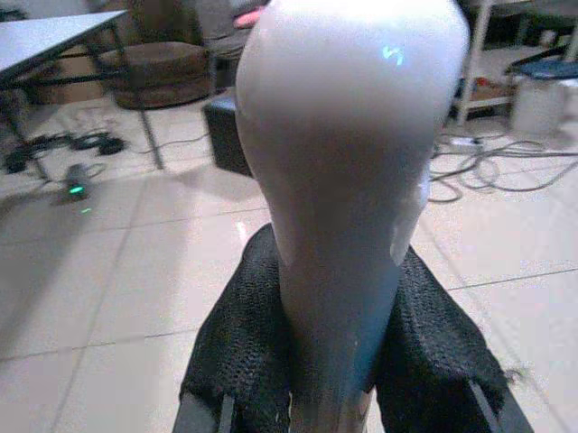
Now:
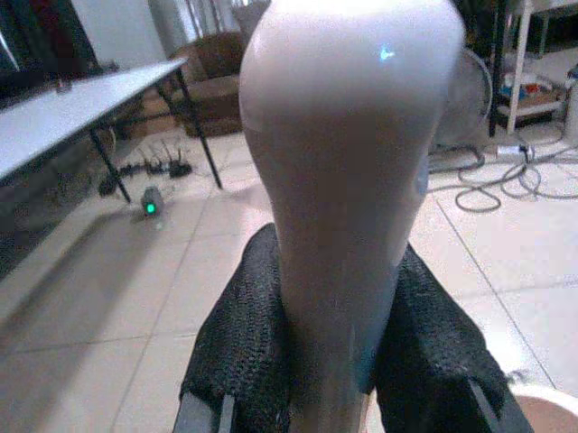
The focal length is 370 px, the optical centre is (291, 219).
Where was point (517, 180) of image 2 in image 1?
[472, 172]
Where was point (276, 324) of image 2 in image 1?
on the gripper
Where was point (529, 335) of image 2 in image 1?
[503, 329]
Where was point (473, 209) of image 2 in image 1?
[436, 200]
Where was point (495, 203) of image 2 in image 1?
[456, 194]
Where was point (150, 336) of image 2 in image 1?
[84, 346]
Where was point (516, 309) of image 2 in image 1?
[487, 303]
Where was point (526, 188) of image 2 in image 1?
[483, 181]
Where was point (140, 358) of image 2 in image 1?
[72, 374]
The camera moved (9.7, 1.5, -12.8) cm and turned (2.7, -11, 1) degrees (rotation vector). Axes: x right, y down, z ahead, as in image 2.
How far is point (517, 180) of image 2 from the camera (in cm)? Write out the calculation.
Same point in image 1: (472, 172)
Lens distortion: small
Corrected for the turn = (472, 172) rotated by (-2.7, 11, -1) degrees = (568, 181)
Shift in x = 568 - 517 = 51 px
Pixels from centre = 568 - 291 = 277 px
Depth = (focal length * move right - pixels from centre * move ahead) / shift = (370 * 9.7 - 277 * (-12.8)) / 51 = (3589 - (-3545.6)) / 51 = 7134.6 / 51 = 139.9 cm
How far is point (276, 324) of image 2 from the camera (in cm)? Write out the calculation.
Same point in image 1: it moves with the camera, so can't triangulate
Depth: about 6.2 cm
